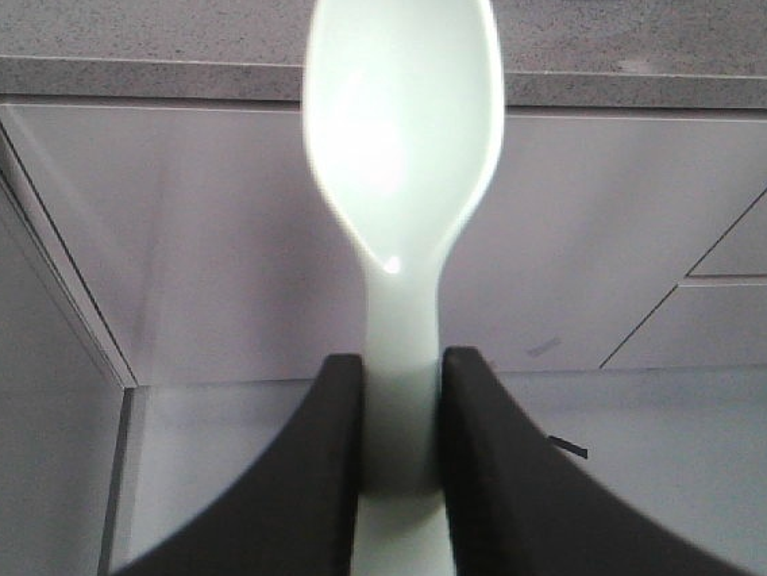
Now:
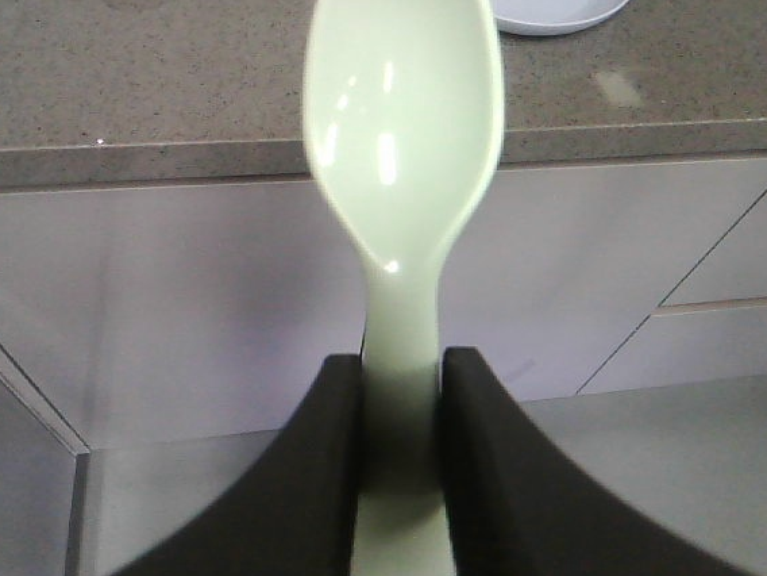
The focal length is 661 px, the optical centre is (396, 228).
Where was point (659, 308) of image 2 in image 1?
[687, 278]
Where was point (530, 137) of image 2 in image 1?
[576, 80]
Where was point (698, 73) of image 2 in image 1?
[737, 34]
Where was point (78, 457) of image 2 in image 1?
[126, 391]
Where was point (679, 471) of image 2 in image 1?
[696, 453]
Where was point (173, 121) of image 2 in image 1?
[255, 45]
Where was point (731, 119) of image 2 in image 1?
[766, 76]
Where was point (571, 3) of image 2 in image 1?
out of view
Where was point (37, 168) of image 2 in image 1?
[134, 79]
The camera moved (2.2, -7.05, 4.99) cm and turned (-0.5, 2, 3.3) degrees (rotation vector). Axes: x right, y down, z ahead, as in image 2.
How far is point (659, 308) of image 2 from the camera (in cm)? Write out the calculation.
Same point in image 1: (687, 278)
Lens distortion: small
With the camera's turn undone = (687, 278) rotated by (0.5, -2, -3.3) degrees = (662, 256)
Shift in y = 256 - 308 = -52 px
Pixels from centre = 256 - 228 = 28 px
Depth = (focal length * move down - pixels from centre * move ahead) / shift = (661 * (-7.05) - 28 * 4.99) / (-52) = (-4660.05 - 139.72) / (-52) = -4799.77 / (-52) = 92.3 cm
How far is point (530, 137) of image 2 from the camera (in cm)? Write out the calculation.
Same point in image 1: (576, 80)
Lens distortion: small
With the camera's turn undone = (576, 80) rotated by (0.5, -2, -3.3) degrees = (543, 66)
Shift in y = 66 - 137 = -71 px
Pixels from centre = 66 - 228 = -162 px
Depth = (focal length * move down - pixels from centre * move ahead) / shift = (661 * (-7.05) - (-162) * 4.99) / (-71) = (-4660.05 - (-808.38)) / (-71) = -3851.67 / (-71) = 54.2 cm
